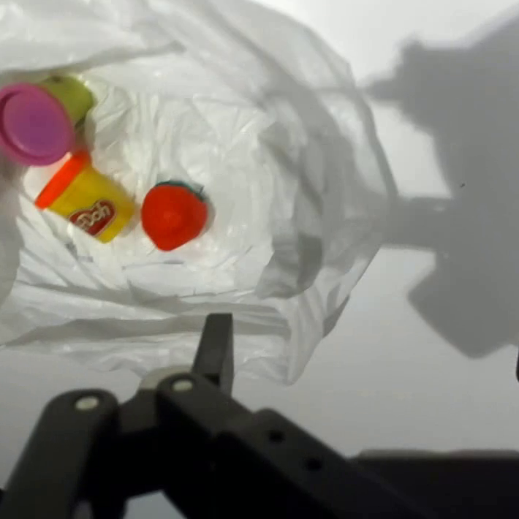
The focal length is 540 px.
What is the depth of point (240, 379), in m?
0.50
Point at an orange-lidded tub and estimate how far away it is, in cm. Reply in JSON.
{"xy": [88, 202], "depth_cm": 37.1}
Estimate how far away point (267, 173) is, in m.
0.38
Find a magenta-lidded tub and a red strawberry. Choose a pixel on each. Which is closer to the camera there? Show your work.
Magenta-lidded tub: pixel (36, 123), depth ≈ 33.1 cm
Red strawberry: pixel (174, 217), depth ≈ 37.1 cm
Depths: 33.1 < 37.1
Closer to the camera: magenta-lidded tub
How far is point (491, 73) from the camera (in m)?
0.33
